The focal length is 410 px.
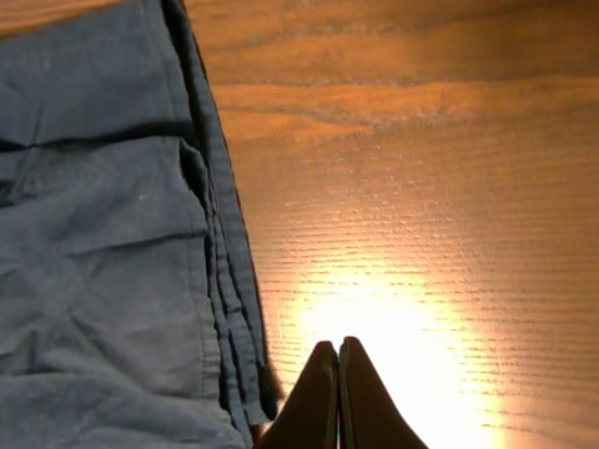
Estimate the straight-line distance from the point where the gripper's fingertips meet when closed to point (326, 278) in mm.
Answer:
138

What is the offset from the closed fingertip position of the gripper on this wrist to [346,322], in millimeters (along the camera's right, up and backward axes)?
(19, -22, -138)

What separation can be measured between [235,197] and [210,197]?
17 millimetres

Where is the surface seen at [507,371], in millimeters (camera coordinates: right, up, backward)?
(111, -78, -206)

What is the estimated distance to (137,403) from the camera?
28.8 cm

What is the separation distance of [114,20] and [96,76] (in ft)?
0.115

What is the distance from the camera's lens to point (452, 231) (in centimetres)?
20.3

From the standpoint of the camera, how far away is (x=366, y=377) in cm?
7.2

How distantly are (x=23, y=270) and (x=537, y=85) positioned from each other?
0.345 m

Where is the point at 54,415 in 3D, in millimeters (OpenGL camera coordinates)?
(-172, -135, -301)

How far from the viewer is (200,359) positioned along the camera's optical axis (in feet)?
0.884

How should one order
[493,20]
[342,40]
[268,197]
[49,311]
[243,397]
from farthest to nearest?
[49,311], [243,397], [268,197], [342,40], [493,20]

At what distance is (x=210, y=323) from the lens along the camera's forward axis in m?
0.263

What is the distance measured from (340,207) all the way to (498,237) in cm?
8.3

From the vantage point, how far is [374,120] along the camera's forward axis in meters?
0.206

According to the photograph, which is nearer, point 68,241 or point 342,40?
point 342,40

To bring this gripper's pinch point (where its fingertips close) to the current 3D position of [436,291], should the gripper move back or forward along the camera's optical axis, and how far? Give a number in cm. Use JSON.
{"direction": "forward", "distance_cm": 11.7}

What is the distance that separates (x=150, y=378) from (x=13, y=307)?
4.69 inches

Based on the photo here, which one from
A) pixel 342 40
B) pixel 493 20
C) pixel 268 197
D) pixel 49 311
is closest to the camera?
pixel 493 20

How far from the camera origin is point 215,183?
245 millimetres

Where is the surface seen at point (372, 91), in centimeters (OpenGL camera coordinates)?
(3.7, 6.8, -20.4)

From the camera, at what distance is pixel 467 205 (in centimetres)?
19.8

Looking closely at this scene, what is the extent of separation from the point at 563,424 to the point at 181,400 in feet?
0.758

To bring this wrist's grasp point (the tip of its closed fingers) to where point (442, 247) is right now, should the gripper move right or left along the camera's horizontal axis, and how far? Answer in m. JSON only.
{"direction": "right", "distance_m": 0.066}

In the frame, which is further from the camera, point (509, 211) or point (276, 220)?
point (276, 220)

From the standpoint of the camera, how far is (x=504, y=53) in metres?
0.180

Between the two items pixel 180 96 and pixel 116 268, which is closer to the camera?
pixel 180 96
